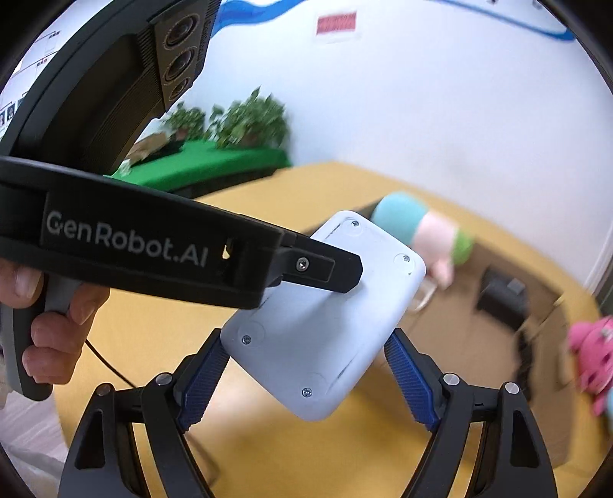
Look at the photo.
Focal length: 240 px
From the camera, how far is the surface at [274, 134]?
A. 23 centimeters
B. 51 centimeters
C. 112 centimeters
C. 112 centimeters
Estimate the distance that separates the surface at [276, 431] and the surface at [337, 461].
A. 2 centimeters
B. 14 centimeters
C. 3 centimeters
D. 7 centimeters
D. 7 centimeters
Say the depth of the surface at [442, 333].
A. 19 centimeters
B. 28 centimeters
B. 28 centimeters
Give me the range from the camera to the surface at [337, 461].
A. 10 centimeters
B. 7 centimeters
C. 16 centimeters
C. 16 centimeters
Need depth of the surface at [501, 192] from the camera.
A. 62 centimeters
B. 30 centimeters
A. 62 centimeters
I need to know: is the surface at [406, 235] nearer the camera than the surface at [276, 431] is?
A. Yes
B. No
B. No
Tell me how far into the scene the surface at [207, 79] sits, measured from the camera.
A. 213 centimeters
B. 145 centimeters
B. 145 centimeters
